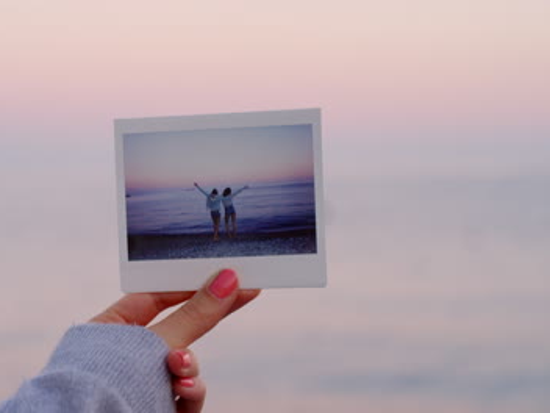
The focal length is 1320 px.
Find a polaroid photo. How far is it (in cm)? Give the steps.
Pixel: (221, 199)
Opposite edges: (117, 205), (322, 194)
Apparent span = √((322 − 117)² + (205 − 194)²) = 205 px
Physical span ≈ 10.3 cm
Depth = focal length × physical span / apparent span = 1320 × 10.3 / 205 = 66.3 cm
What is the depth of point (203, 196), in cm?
66.8
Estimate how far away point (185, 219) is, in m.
0.67
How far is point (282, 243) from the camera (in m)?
0.66
